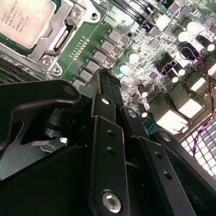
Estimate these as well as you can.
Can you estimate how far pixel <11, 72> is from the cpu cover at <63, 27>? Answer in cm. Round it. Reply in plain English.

6 cm or so.

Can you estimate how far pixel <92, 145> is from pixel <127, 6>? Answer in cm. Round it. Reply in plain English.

13 cm or so.

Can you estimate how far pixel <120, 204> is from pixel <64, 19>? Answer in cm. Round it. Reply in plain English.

15 cm or so.

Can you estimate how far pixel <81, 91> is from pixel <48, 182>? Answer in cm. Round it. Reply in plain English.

7 cm or so.

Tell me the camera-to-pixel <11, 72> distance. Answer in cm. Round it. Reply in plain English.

Close to 20 cm.

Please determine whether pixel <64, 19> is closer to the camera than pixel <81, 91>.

No

